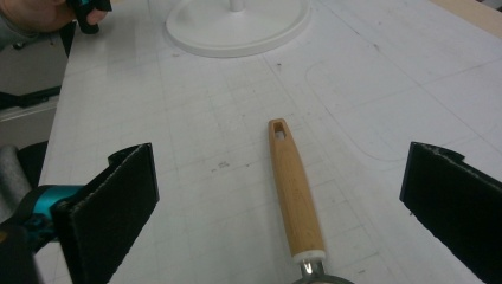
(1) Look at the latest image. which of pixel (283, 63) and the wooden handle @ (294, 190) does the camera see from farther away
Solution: Pixel (283, 63)
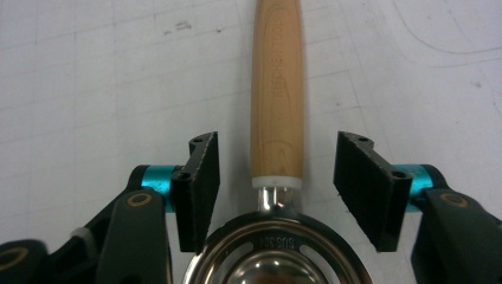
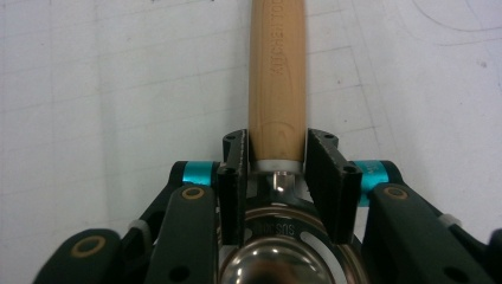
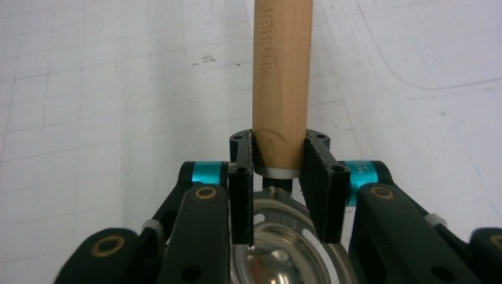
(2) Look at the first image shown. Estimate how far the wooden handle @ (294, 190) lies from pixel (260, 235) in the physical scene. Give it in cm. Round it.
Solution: 4 cm
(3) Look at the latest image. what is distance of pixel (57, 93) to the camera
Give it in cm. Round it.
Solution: 17 cm
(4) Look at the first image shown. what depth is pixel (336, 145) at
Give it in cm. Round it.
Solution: 22 cm
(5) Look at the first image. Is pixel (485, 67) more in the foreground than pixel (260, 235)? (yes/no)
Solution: No
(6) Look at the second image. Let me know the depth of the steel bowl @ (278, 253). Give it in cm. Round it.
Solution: 8 cm
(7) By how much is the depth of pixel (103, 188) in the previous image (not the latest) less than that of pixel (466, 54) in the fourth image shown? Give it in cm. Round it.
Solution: 5 cm
